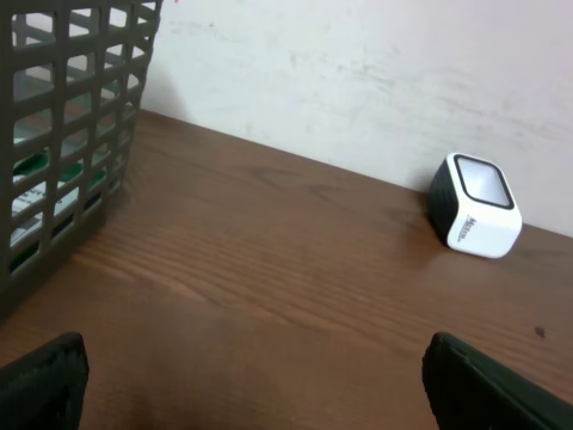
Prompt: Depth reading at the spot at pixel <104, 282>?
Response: Approximately 11.7 in

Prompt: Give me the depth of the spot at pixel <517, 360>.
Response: Approximately 14.7 in

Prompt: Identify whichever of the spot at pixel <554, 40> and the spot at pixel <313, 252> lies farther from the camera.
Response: The spot at pixel <554, 40>

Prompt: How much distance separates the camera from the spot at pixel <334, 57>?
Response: Approximately 21.6 in

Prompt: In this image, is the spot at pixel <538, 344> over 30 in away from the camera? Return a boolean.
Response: False

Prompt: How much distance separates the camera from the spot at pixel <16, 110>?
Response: Approximately 6.6 in

